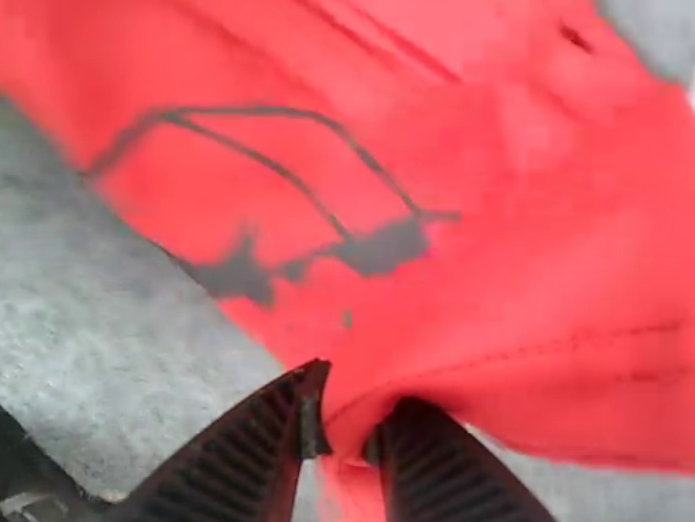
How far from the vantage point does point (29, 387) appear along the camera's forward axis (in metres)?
0.232

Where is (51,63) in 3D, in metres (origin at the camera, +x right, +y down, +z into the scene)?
(-0.079, -0.053, 0.170)

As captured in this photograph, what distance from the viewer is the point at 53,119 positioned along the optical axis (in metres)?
0.180

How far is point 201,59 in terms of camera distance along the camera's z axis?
0.563 ft

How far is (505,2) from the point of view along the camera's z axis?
0.525ft

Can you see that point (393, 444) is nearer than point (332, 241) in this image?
Yes

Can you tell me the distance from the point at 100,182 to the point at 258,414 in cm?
11.0

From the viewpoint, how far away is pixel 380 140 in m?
0.180

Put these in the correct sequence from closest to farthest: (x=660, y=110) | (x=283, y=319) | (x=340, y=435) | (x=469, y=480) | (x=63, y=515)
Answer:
(x=469, y=480), (x=340, y=435), (x=660, y=110), (x=283, y=319), (x=63, y=515)

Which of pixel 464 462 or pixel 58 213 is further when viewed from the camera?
pixel 58 213

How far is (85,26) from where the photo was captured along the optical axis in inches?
6.54

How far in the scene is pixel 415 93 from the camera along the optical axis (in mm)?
174

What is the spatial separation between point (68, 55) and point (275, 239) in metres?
0.075

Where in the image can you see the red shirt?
(484, 226)

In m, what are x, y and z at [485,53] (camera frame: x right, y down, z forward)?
(0.037, -0.056, 0.167)

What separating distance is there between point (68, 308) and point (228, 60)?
0.103m

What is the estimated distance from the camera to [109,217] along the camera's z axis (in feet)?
0.648
